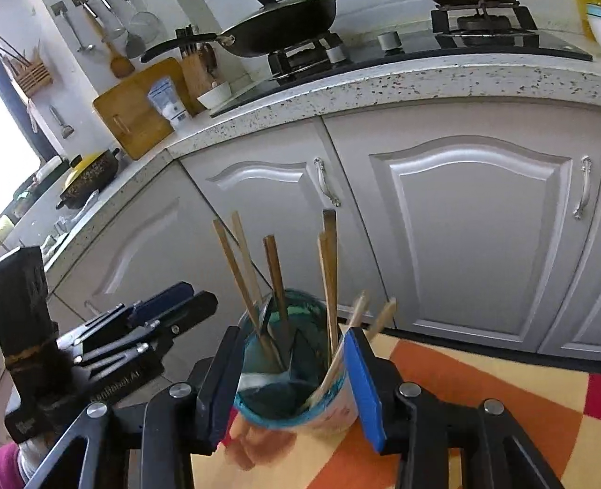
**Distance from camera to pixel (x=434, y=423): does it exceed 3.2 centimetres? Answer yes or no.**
Yes

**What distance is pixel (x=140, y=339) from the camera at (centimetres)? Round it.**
About 14 centimetres

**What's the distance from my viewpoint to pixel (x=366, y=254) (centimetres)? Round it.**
About 63 centimetres

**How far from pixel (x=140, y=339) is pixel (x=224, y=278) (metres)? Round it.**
About 0.74 metres

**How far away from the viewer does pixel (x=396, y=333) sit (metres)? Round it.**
About 0.83 metres

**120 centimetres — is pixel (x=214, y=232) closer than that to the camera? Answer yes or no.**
Yes

